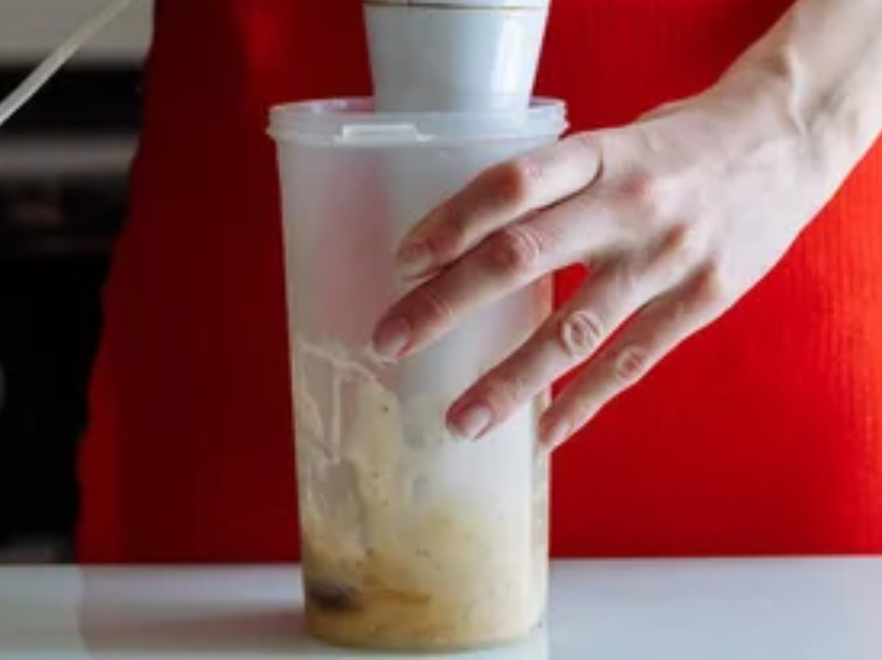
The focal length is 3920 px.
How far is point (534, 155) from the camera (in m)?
1.33
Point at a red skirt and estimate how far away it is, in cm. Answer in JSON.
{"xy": [675, 443], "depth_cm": 167.2}
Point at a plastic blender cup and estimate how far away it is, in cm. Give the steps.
Pixel: (386, 421)
Edge pixels: (367, 100), (431, 645)
Span in the image = √((431 − 367)² + (645 − 100)²) = 549 px
Real span ≈ 18.7 cm
Depth = focal length × real span / span in the image = 3920 × 18.7 / 549 = 133.5 cm
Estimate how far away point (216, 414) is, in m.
1.71
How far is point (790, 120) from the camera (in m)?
1.52
